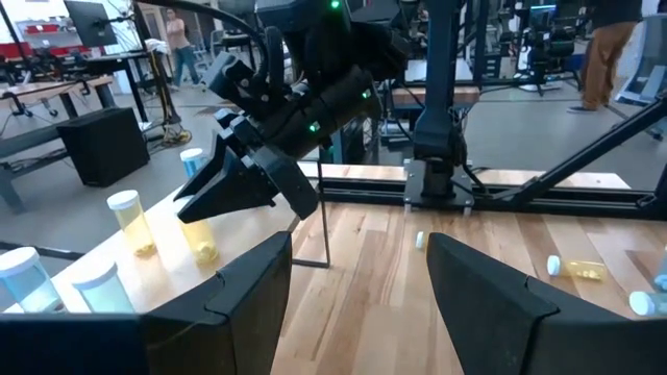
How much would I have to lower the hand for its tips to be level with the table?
About 27.6 cm

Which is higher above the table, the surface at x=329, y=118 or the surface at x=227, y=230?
The surface at x=329, y=118

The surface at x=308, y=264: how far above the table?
About 0.0 cm

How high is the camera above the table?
About 34.5 cm

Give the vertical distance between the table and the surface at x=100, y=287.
About 19.8 cm

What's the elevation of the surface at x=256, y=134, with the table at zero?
About 26.2 cm

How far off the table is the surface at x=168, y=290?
About 14.7 cm

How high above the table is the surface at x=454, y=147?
About 11.5 cm

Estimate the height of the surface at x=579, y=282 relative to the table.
About 0.0 cm

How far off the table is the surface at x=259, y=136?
About 26.0 cm

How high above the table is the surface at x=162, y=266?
About 14.6 cm

